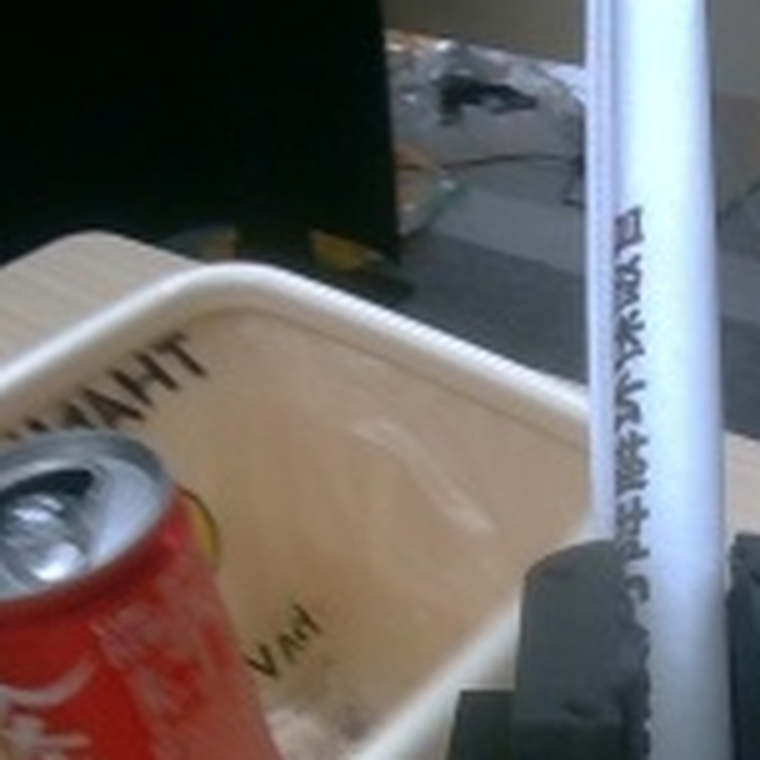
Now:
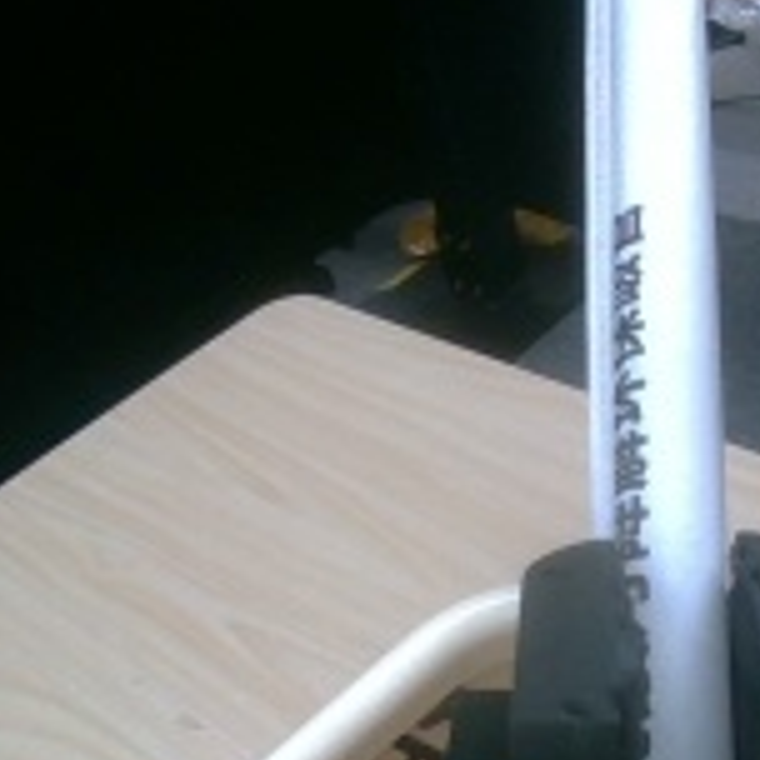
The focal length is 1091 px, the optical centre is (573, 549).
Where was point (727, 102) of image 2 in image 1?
[523, 158]
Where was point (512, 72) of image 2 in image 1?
[313, 107]
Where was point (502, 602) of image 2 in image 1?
[210, 279]
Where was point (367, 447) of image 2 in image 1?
hidden
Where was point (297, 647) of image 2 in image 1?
hidden
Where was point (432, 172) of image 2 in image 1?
[234, 191]
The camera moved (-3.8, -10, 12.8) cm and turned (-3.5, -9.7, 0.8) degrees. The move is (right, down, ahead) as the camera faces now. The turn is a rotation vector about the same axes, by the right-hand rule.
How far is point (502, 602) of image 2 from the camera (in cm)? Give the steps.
In image 1: (210, 279)
Lens distortion: small
Without the rotation = (210, 279) rotated by (3.5, 9.7, -0.8) degrees = (398, 223)
Parallax in y = 223 - 602 = -379 px
Pixels from centre = 223 - 549 = -326 px
Depth = (focal length * move down - pixels from centre * move ahead) / parallax = (1091 * (-10) - (-326) * 12.8) / (-379) = (-10910 - (-4172.8)) / (-379) = -6737.2 / (-379) = 17.8 cm
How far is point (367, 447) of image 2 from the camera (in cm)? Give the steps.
In image 1: hidden, so can't triangulate
Depth by eye ≈ 45.4 cm
